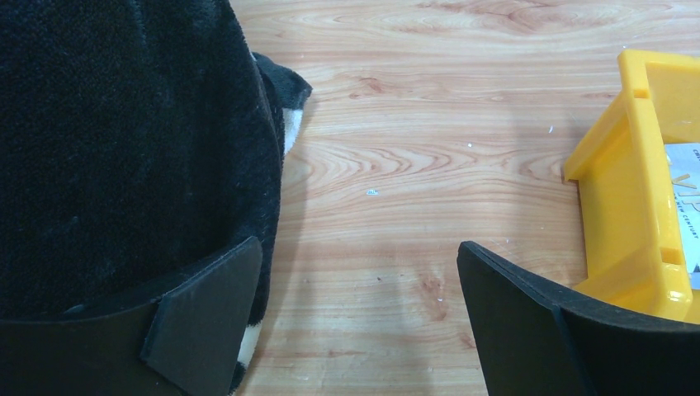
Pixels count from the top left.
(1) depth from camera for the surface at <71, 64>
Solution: About 9.3 cm.
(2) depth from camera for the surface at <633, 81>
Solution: About 17.9 cm.
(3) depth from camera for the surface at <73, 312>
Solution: About 7.5 cm.
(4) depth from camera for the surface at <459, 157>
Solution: About 25.9 cm.
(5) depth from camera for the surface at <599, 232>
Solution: About 20.3 cm.
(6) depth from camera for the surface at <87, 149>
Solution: About 9.9 cm.
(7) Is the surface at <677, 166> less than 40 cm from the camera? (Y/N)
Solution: Y
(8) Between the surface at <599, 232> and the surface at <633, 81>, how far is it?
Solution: roughly 8.2 cm
